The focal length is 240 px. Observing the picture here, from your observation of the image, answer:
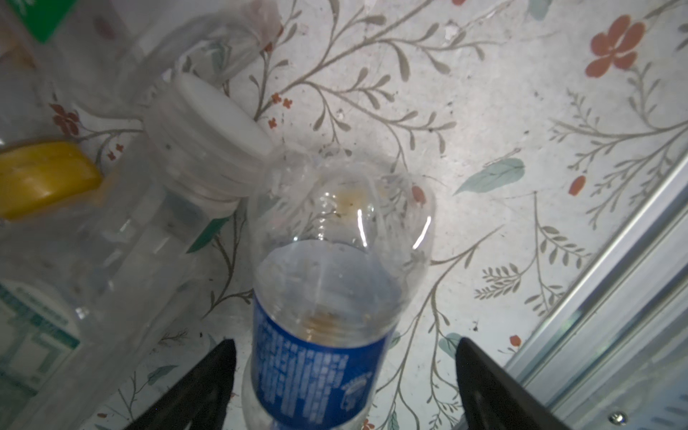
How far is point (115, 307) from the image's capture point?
0.255 feet

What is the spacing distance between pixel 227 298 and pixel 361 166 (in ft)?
0.351

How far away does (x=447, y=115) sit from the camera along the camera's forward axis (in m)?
0.102

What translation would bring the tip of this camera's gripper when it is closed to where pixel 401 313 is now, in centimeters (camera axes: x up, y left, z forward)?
(0.0, -3.2, 4.0)

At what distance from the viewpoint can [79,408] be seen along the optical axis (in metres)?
0.091

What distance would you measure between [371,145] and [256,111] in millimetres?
52

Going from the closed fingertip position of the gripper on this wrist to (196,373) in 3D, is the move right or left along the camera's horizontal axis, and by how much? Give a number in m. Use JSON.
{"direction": "left", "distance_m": 0.045}

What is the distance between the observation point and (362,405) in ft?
0.279

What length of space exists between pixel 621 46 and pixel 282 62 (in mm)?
129

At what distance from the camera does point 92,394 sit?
90mm

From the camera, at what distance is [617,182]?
10.6cm

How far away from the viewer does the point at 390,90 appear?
0.100 meters

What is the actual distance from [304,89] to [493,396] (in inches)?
4.76

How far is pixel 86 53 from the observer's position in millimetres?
101

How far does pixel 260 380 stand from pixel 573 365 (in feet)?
0.600

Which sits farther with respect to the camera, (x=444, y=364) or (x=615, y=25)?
(x=444, y=364)

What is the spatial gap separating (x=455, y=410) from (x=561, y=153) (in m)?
0.164

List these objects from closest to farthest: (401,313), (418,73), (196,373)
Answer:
(196,373) < (418,73) < (401,313)

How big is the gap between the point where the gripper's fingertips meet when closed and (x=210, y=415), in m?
0.047

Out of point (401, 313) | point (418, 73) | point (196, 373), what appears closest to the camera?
point (196, 373)

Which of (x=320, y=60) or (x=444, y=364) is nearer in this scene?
(x=320, y=60)

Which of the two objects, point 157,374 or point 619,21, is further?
point 157,374

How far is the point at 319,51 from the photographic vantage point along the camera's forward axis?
0.096m

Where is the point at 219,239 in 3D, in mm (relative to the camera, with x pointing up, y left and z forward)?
(-12, 67, 128)

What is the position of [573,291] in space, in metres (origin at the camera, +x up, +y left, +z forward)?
(-0.038, -0.123, 0.128)

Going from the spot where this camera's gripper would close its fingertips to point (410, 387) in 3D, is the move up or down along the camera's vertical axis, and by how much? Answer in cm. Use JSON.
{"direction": "down", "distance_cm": 5.6}

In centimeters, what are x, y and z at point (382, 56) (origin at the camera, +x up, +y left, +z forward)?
(5.9, -1.5, 9.6)
